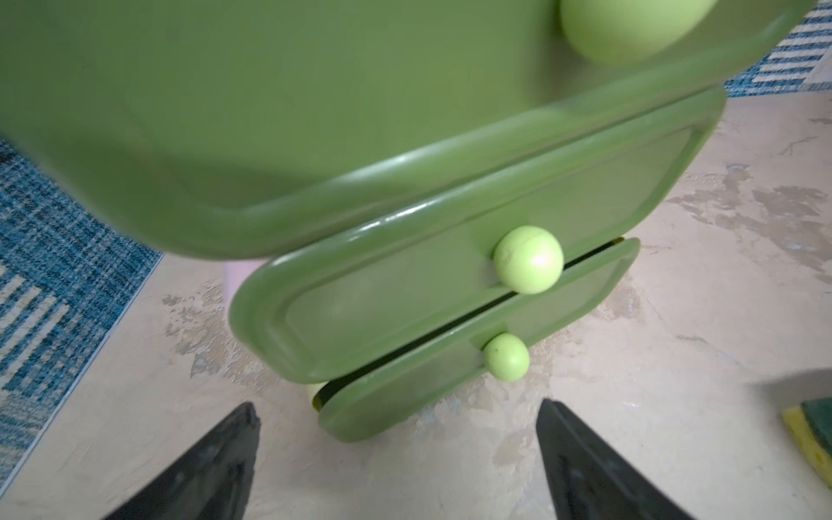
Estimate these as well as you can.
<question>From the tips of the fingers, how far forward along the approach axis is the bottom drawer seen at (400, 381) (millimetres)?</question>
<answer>about 35 millimetres</answer>
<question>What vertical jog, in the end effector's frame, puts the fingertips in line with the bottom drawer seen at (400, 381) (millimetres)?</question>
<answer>25 millimetres down</answer>
